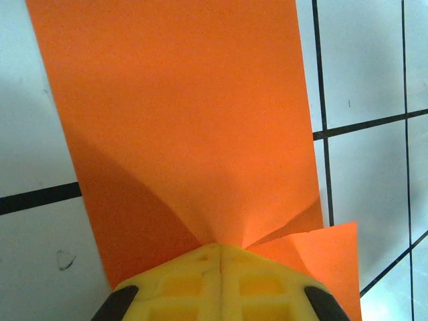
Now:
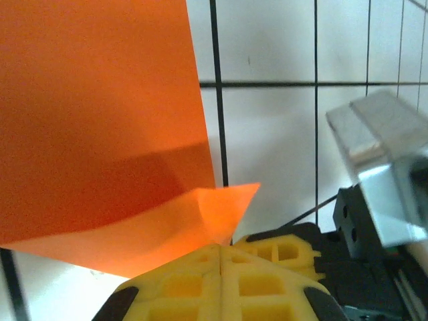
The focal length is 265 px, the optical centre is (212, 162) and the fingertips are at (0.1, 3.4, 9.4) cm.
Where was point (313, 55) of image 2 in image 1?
[402, 88]
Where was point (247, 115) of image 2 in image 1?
[348, 159]
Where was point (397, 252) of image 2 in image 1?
out of view
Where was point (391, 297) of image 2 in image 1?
out of view
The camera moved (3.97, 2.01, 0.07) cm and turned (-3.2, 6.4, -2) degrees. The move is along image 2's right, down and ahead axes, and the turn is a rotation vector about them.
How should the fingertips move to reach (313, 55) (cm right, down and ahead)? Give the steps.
Match in image 1: (402, 88)
Lens distortion: small
Corrected for the turn = (402, 88) rotated by (3.2, -6.4, 2) degrees = (365, 83)
Parallax in x = 365 - 313 = 52 px
Pixels from centre = 365 - 212 = 153 px
Depth = (focal length * move right - pixels from centre * move ahead) / parallax = (265 * 3.97 - 153 * 0.07) / 52 = (1052.05 - 10.71) / 52 = 1041.34 / 52 = 20.0 cm
Right of the camera = (x - centre x) * depth / focal length = (313 - 212) * 20.0 / 265 = 7.6 cm
Down from the camera = (y - centre y) * depth / focal length = (55 - 162) * 20.0 / 265 = -8.1 cm
Offset = (right, down, depth) - fingertips = (7.6, -8.1, 20.0) - (0.1, 3.4, 9.4) = (7.5, -11.5, 10.6) cm
Would closing now pinch that exact spot? no
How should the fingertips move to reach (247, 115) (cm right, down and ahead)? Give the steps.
Match in image 1: (348, 159)
Lens distortion: small
Corrected for the turn = (348, 159) rotated by (3.2, -6.4, 2) degrees = (313, 149)
Parallax in x = 313 - 247 = 66 px
Pixels from centre = 313 - 212 = 101 px
Depth = (focal length * move right - pixels from centre * move ahead) / parallax = (265 * 3.97 - 101 * 0.07) / 66 = (1052.05 - 7.07) / 66 = 1044.98 / 66 = 15.8 cm
Right of the camera = (x - centre x) * depth / focal length = (247 - 212) * 15.8 / 265 = 2.1 cm
Down from the camera = (y - centre y) * depth / focal length = (115 - 162) * 15.8 / 265 = -2.8 cm
Offset = (right, down, depth) - fingertips = (2.1, -2.8, 15.8) - (0.1, 3.4, 9.4) = (2.0, -6.2, 6.4) cm
Would closing now pinch that exact spot? no
